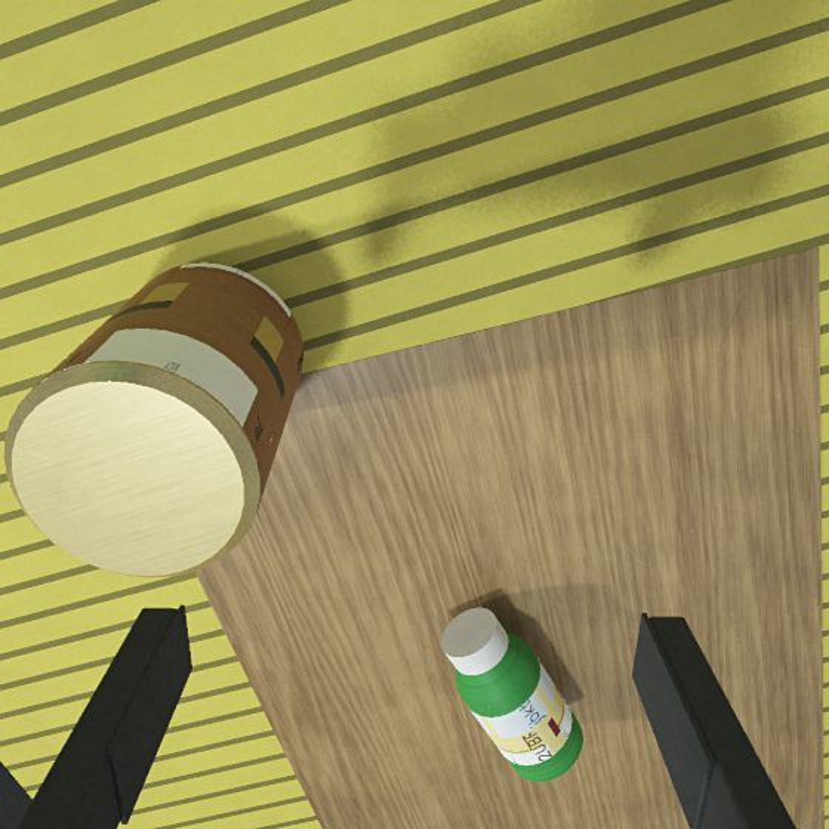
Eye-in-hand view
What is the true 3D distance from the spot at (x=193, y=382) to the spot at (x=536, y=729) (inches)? 10.0 in
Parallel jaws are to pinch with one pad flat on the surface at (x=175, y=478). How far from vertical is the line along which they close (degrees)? 0°
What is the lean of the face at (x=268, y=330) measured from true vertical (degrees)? 0°
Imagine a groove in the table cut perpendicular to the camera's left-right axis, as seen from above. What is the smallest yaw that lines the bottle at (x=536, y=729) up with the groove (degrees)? 28°
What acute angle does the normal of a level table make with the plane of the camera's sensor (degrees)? 63°
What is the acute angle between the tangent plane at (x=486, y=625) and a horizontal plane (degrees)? 90°
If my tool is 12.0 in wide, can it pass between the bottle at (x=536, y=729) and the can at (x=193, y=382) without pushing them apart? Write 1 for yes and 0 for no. 0
